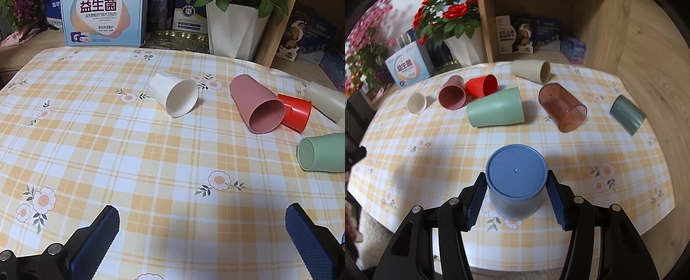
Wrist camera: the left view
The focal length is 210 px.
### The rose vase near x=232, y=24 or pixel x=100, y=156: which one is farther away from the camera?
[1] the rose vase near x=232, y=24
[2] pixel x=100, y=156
[1]

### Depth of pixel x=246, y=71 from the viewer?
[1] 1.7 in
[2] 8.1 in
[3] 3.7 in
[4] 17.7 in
[4]

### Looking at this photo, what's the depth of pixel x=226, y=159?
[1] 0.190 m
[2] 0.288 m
[2]

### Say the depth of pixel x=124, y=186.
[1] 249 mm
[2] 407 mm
[1]

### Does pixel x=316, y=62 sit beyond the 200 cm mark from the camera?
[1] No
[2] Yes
[1]

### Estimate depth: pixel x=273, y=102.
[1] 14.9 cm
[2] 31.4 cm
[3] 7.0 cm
[2]

